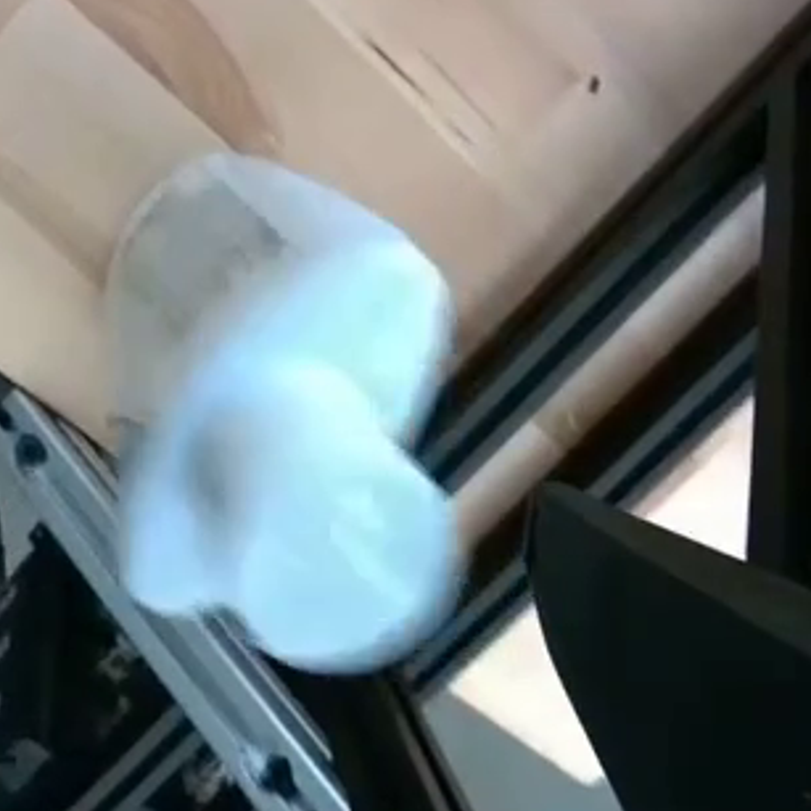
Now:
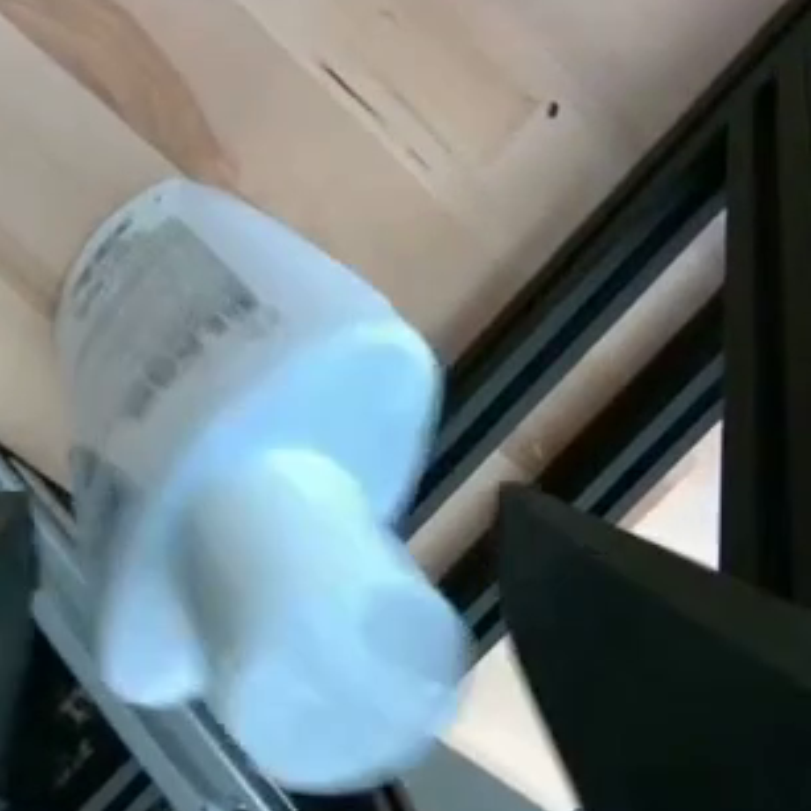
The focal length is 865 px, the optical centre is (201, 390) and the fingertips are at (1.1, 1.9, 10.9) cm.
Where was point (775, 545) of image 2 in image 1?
[802, 527]
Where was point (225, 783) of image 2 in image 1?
[263, 726]
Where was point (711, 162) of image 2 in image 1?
[751, 137]
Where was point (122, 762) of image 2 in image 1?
[166, 708]
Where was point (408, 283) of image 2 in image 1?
[450, 255]
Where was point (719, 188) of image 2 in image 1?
[759, 163]
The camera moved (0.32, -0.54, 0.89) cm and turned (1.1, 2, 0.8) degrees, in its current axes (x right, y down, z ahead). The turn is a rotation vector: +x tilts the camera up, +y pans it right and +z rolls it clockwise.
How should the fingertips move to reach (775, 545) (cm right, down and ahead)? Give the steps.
In image 1: (802, 527)
Lens distortion: small
With the camera's turn undone = (802, 527) rotated by (-1.1, -2, -0.8) degrees = (762, 533)
Parallax in x = 762 − 775 = -13 px
Pixels from centre = 762 − 201 = 561 px
Depth = (focal length × move right − pixels from centre × move ahead) ÷ parallax = (865 × 0.32 − 561 × 0.89) ÷ (-13) = (276.8 − 499.29) ÷ (-13) = -222.49 ÷ (-13) = 17.1 cm
Right of the camera ≈ 11.5 cm
Down from the camera ≈ 3.1 cm
Offset = (right, down, depth) − fingertips = (11.5, 3.1, 17.1) − (1.1, 1.9, 10.9) = (10.4, 1.2, 6.2) cm
Would the fingertips close on that exact spot? no
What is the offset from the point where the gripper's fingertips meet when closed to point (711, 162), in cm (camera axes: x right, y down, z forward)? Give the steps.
In image 1: (751, 137)
Lens distortion: small
With the camera's turn undone = (751, 137) rotated by (-1.1, -2, -0.8) degrees = (703, 153)
Parallax in y = 153 − 162 = -9 px, too small to triangulate
Estimated depth ≈ 25.1 cm
Right of the camera ≈ 15.0 cm
Down from the camera ≈ -6.7 cm
Offset = (right, down, depth) − fingertips = (15.0, -6.7, 25.1) − (1.1, 1.9, 10.9) = (13.9, -8.6, 14.2) cm
Would the fingertips close on that exact spot? no
